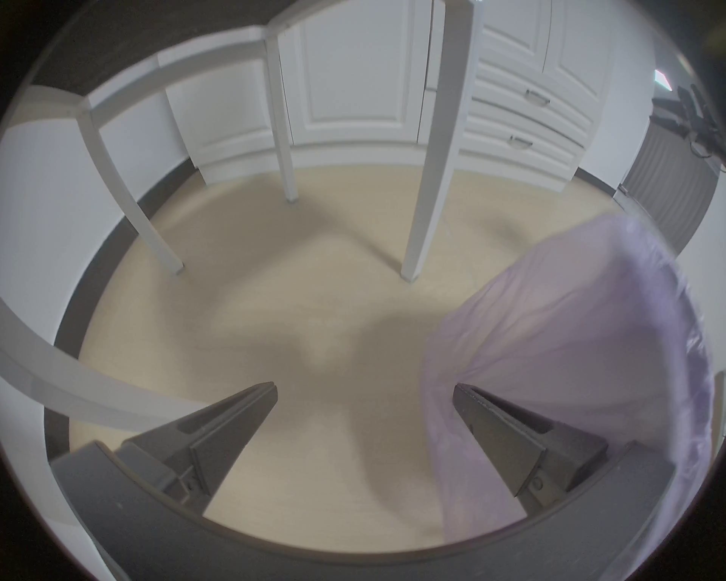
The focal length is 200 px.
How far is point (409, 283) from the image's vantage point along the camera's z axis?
318 mm

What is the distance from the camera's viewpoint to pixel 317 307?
11.47 inches

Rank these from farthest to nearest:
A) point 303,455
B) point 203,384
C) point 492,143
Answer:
point 492,143 > point 203,384 > point 303,455

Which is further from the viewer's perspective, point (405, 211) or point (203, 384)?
point (405, 211)

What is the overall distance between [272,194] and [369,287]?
0.423 metres

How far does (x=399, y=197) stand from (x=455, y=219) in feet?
0.509

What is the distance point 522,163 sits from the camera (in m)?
0.550

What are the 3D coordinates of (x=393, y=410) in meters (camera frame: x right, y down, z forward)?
(0.037, 0.144, 0.211)

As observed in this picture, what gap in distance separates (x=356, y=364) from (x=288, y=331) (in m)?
0.109

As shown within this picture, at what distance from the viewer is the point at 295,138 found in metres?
0.505

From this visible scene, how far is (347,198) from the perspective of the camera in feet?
1.541

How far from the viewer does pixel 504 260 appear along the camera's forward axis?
35.4cm

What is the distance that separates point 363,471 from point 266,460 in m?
0.117

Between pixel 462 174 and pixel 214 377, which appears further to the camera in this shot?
pixel 462 174

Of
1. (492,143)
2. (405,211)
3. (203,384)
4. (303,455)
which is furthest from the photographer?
(492,143)

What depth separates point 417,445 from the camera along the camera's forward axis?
0.187 meters

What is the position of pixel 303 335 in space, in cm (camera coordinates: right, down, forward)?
(-8.4, 6.2, 26.7)

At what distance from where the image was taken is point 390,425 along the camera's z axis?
7.92 inches

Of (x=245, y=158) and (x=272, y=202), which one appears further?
(x=245, y=158)

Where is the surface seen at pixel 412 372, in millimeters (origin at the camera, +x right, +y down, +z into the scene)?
(64, 105, 237)

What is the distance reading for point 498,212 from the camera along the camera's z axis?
1.512 feet

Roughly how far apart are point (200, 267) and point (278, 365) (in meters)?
0.293

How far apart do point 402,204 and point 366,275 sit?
0.244 meters
